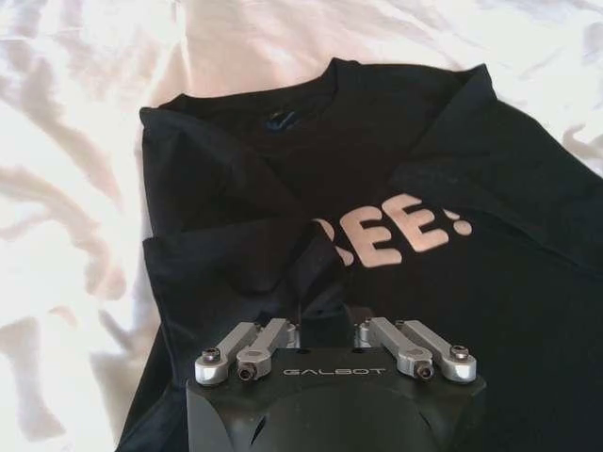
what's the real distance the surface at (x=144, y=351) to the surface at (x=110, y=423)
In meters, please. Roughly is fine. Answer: Approximately 0.04 meters.
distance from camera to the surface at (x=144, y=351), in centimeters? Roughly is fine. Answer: Maybe 23 centimeters.
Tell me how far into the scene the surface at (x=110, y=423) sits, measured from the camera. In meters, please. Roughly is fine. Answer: The camera is 0.20 meters from the surface at (x=110, y=423).
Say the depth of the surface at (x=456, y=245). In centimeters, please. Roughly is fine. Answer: That's 27 centimeters.
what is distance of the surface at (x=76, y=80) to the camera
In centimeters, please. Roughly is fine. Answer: Roughly 44 centimeters from the viewpoint.
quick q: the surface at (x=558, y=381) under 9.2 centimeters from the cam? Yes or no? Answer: no
